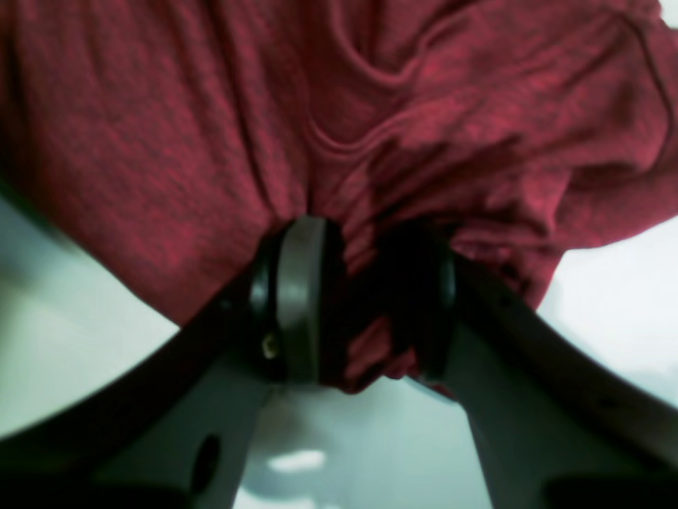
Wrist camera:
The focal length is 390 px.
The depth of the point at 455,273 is 8.3 centimetres.
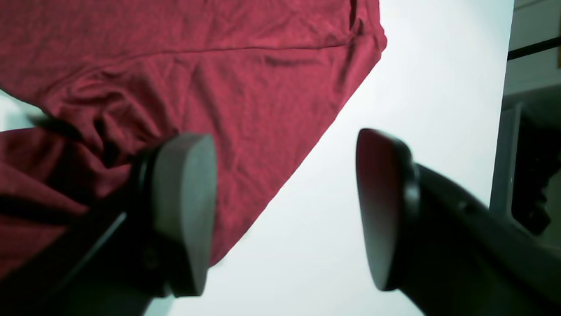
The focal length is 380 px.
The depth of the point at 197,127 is 26.4 centimetres.
